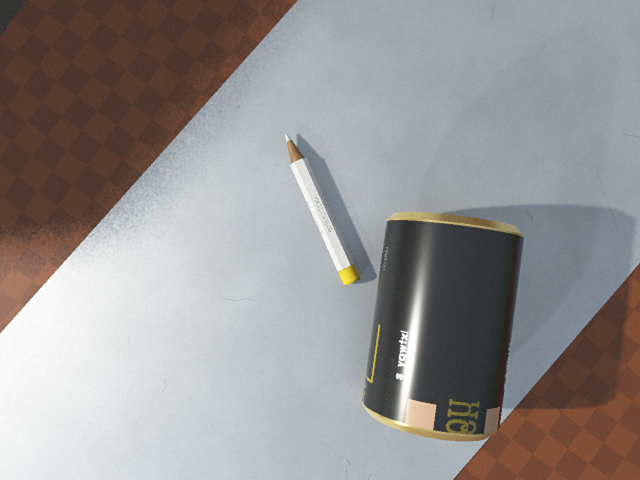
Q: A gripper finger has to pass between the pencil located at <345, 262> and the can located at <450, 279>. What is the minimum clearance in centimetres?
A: 1.7 cm
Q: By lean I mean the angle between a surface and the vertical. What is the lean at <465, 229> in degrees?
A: 85 deg
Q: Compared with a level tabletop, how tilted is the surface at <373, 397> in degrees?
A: 65 deg
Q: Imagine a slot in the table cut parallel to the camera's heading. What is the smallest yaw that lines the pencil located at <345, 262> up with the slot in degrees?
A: 22 deg
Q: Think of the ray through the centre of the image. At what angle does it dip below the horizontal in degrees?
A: 88 deg
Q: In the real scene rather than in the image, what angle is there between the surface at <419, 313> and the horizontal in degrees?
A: 29 deg
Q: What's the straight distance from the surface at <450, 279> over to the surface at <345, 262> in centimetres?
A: 8.0 cm
